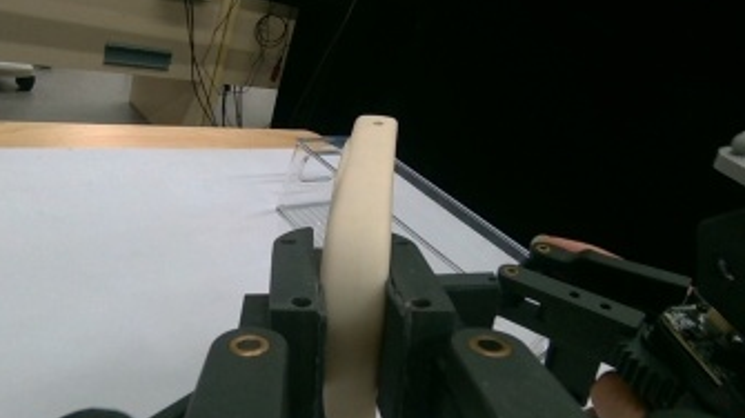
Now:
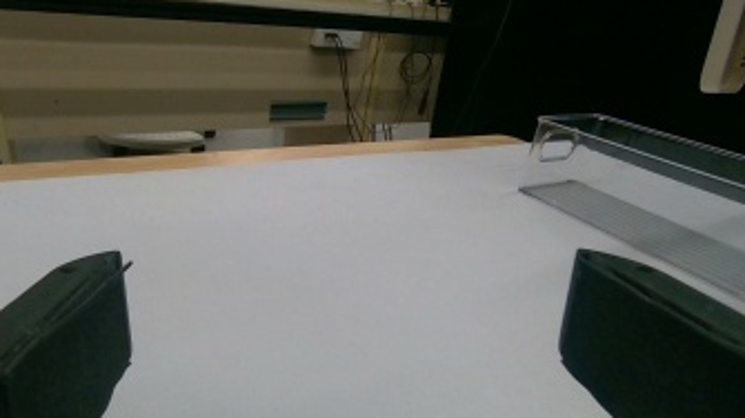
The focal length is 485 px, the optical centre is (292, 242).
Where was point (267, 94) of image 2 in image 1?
[103, 33]
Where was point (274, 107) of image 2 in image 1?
[109, 50]
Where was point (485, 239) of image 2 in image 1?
[203, 272]
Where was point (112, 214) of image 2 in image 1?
out of view
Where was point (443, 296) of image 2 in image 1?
[101, 357]
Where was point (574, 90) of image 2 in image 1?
[407, 84]
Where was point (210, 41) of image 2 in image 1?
out of view
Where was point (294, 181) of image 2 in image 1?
[6, 177]
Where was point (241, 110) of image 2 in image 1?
[68, 46]
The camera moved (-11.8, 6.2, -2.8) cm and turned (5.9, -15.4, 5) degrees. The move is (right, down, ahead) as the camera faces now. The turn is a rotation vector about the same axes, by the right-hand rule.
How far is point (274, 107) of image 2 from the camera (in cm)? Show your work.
Match in image 1: (109, 50)
Lens distortion: small
With the camera's turn undone = (109, 50) rotated by (-5.9, 15.4, -5) degrees = (238, 125)
Shift in x = 238 - 274 = -36 px
Pixels from centre = 238 - 292 = -54 px
Depth = (focal length × move right - pixels from centre × move ahead) / shift = (485 × (-11.8) - (-54) × (-2.8)) / (-36) = (-5723 - 151.2) / (-36) = -5874.2 / (-36) = 163.2 cm
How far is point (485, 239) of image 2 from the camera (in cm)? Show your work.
Match in image 1: (203, 272)
Lens distortion: small
With the camera's turn undone = (203, 272) rotated by (-5.9, 15.4, -5) degrees = (339, 324)
Shift in x = 339 - 485 = -146 px
Pixels from centre = 339 - 292 = 47 px
Depth = (focal length × move right - pixels from centre × move ahead) / shift = (485 × (-11.8) - 47 × (-2.8)) / (-146) = (-5723 - (-131.6)) / (-146) = -5591.4 / (-146) = 38.3 cm
